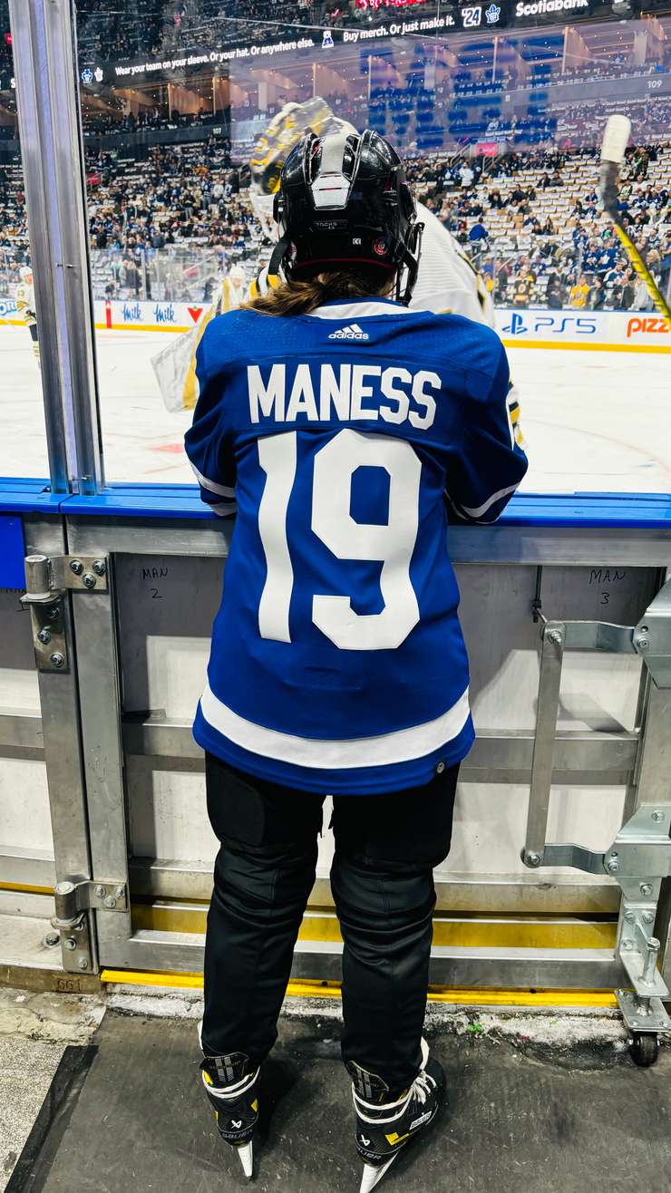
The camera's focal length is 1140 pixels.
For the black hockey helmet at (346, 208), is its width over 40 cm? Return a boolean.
False

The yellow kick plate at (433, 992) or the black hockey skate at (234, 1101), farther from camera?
yellow kick plate

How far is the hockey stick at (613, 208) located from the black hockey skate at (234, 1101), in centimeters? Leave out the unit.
180.6

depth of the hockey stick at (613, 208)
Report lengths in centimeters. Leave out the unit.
227.0

